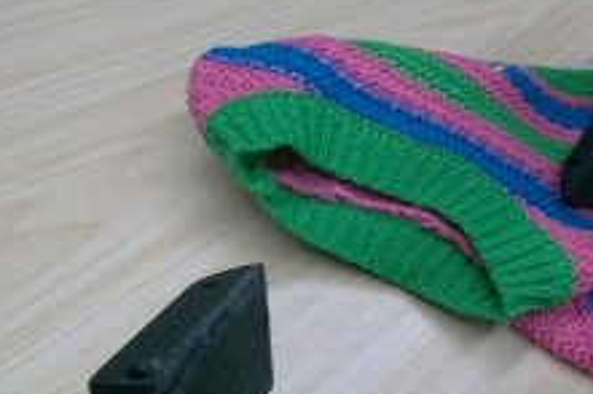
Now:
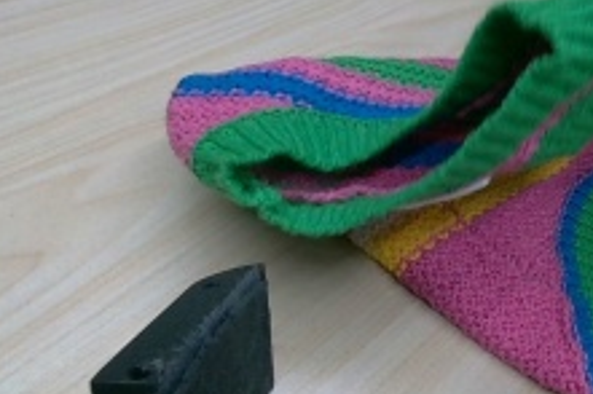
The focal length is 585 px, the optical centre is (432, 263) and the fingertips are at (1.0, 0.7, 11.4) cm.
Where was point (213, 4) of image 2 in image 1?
out of view
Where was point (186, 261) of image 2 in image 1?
[231, 236]
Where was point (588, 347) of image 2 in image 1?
out of view
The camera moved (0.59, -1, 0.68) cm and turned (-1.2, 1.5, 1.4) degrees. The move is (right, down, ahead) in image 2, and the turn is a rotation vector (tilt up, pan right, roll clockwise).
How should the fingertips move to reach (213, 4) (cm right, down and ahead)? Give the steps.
In image 1: out of view, so can't triangulate
Depth by eye ~ 26.6 cm
Right of the camera ~ -10.1 cm
Down from the camera ~ -11.9 cm
Offset = (right, down, depth) - fingertips = (-10.1, -11.9, 26.6) - (1.0, 0.7, 11.4) = (-11.1, -12.6, 15.2) cm
Between the fingers? no
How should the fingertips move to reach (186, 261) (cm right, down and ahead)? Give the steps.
In image 1: (231, 236)
Lens distortion: small
Corrected for the turn = (231, 236) rotated by (1.2, -1.5, -1.4) degrees = (213, 229)
Shift in y = 229 - 261 = -32 px
Pixels from centre = 229 - 263 = -34 px
Depth = (focal length * move down - pixels from centre * move ahead) / shift = (585 * (-1) - (-34) * 0.68) / (-32) = (-585 - (-23.12)) / (-32) = -561.88 / (-32) = 17.6 cm
Right of the camera = (x - centre x) * depth / focal length = (186 - 432) * 17.6 / 585 = -7.4 cm
Down from the camera = (y - centre y) * depth / focal length = (261 - 263) * 17.6 / 585 = -0.1 cm
Offset = (right, down, depth) - fingertips = (-7.4, -0.1, 17.6) - (1.0, 0.7, 11.4) = (-8.4, -0.8, 6.2) cm
Between the fingers? no
